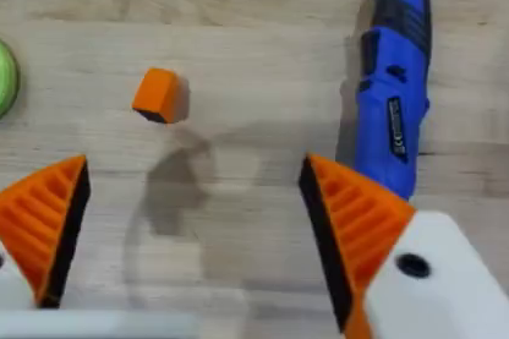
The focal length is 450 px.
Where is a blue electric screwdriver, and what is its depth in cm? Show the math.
Pixel: (397, 39)
Opposite edges: (362, 81), (426, 83)
Apparent span = √((426 - 362)² + (83 - 81)²) = 64 px
Real span ≈ 4.8 cm
Depth = focal length × real span / apparent span = 450 × 4.8 / 64 = 33.8 cm
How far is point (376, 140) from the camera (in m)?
0.344
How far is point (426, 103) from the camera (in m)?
0.353
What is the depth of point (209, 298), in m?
0.383
